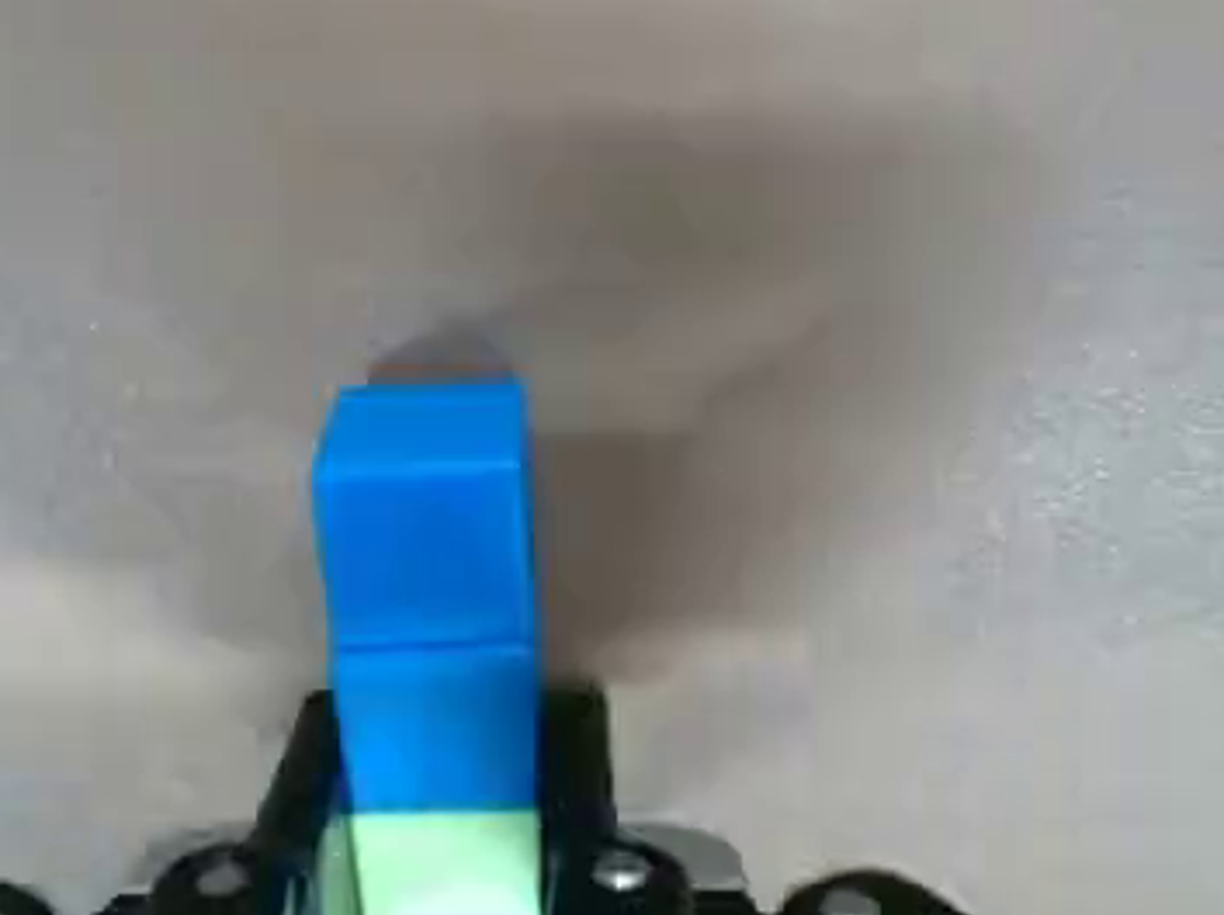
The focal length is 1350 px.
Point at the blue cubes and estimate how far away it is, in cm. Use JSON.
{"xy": [431, 556], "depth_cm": 12.2}
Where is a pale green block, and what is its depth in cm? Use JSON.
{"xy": [452, 882], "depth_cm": 13.2}
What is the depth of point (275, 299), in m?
0.141
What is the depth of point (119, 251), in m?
0.142
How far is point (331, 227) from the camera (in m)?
0.138
